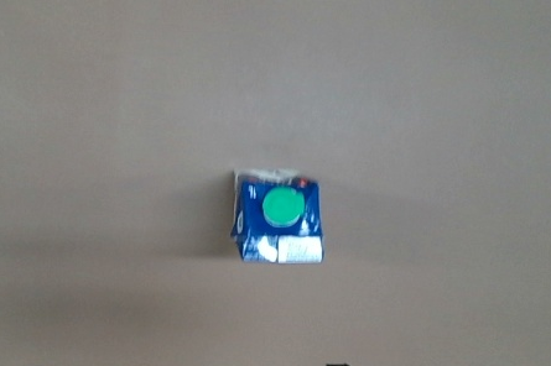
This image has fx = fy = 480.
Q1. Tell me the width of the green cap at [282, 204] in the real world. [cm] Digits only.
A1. 3.5

